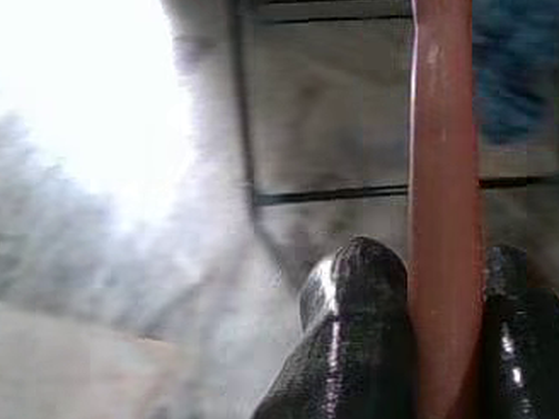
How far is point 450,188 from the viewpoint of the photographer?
0.075 meters

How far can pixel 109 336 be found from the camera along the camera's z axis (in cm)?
97.6

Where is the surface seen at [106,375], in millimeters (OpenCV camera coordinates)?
(-224, 219, 929)

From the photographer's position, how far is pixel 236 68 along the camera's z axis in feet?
3.403

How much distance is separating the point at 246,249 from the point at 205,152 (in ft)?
0.884

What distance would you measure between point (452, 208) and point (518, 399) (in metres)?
0.023

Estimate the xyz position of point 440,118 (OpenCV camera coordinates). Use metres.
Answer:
(0.018, -0.010, 0.078)

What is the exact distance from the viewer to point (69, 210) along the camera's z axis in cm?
118.1

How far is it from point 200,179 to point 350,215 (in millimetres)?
274

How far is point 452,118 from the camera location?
0.078m

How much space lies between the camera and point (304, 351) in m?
0.067

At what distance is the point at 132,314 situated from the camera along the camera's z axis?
1002 millimetres

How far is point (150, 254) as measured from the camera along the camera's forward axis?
109.1 centimetres

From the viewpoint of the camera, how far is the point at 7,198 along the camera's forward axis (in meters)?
1.213

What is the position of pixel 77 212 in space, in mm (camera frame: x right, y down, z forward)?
(-324, 7, 1176)
